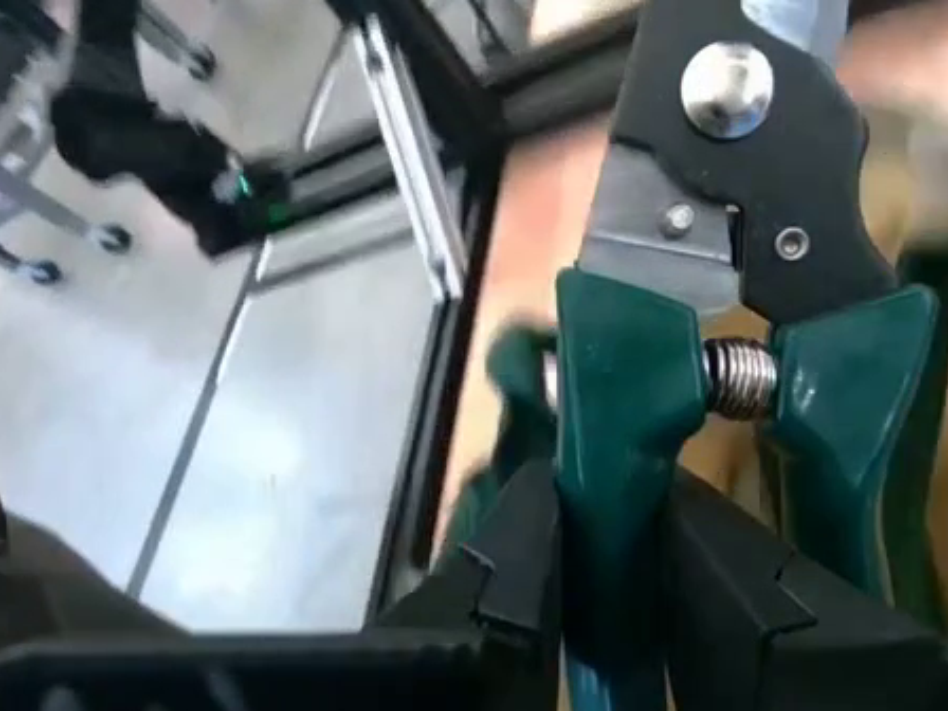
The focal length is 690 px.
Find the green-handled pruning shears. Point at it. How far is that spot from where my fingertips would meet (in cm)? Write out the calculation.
Where the fingertips would meet: pixel (610, 494), depth ≈ 10.9 cm
Green-handled pruning shears: pixel (731, 128), depth ≈ 9.6 cm
Ahead = object depth - fingertip depth = 9.6 - 10.9 = -1.3 cm
Right of the fingertips ≈ 1.6 cm
Down from the fingertips ≈ -5.3 cm
Total distance = sqrt(ahead^2 + right^2 + down^2) = sqrt((-1.3)^2 + 1.6^2 + (-5.3)^2) = 5.7 cm
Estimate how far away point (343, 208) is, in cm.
49.9
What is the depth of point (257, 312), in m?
2.227
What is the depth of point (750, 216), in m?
0.098
